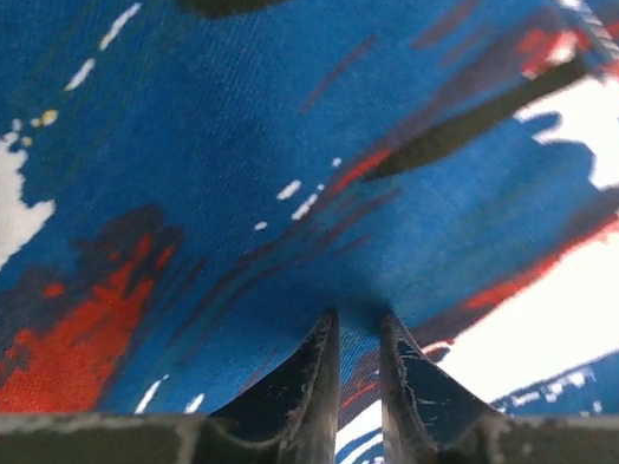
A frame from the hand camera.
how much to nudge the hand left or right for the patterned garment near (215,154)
2.8cm to the left
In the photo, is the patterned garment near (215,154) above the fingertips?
yes
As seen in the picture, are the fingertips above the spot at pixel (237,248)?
no
